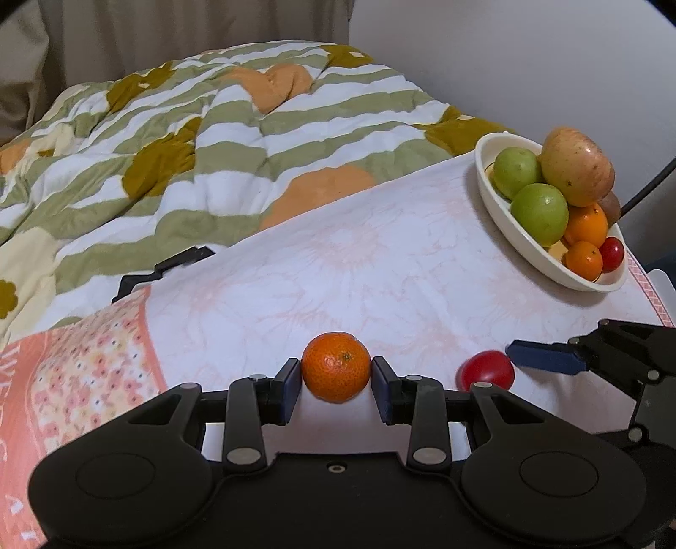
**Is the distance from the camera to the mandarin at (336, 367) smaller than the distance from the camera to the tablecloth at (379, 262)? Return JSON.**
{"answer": true}

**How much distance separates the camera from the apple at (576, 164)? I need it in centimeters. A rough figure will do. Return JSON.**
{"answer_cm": 18}

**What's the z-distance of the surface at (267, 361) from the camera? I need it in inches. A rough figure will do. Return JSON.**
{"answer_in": 7}

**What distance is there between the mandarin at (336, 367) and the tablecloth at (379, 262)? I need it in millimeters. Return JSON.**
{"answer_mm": 96}

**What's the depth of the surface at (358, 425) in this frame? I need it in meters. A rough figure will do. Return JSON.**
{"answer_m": 0.16}

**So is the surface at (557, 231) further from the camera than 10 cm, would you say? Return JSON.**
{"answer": true}

